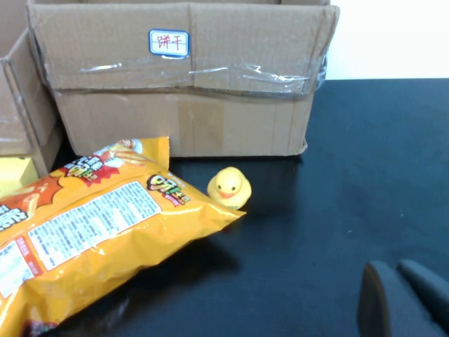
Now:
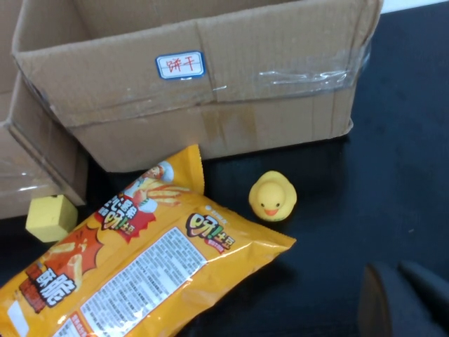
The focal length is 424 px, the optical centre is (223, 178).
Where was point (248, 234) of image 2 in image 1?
[203, 198]
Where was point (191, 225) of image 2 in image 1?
[152, 182]
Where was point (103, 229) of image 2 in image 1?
[66, 176]
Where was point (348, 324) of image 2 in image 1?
[284, 298]
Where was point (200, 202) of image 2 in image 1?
[164, 170]
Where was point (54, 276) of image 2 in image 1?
[7, 210]
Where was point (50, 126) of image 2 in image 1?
[38, 88]
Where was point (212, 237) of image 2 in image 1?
[170, 193]
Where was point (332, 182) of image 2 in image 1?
[284, 188]
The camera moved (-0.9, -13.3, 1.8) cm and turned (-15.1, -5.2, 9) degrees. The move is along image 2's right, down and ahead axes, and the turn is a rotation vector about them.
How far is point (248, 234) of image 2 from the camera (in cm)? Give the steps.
In image 1: (203, 198)
Lens distortion: small
With the camera's turn undone = (203, 198) rotated by (15.1, 5.2, -9) degrees = (236, 85)
Shift in y = 85 - 234 = -149 px
Pixels from centre = 85 - 178 = -93 px
Depth = (focal length * move down - pixels from centre * move ahead) / shift = (424 * (-13.3) - (-93) * 1.8) / (-149) = (-5639.2 - (-167.4)) / (-149) = -5471.8 / (-149) = 36.7 cm
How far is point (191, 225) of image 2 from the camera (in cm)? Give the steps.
In image 1: (152, 182)
Lens distortion: small
With the camera's turn undone = (152, 182) rotated by (15.1, 5.2, -9) degrees = (182, 77)
Shift in y = 77 - 225 = -148 px
Pixels from centre = 77 - 178 = -101 px
Depth = (focal length * move down - pixels from centre * move ahead) / shift = (424 * (-13.3) - (-101) * 1.8) / (-148) = (-5639.2 - (-181.8)) / (-148) = -5457.4 / (-148) = 36.9 cm
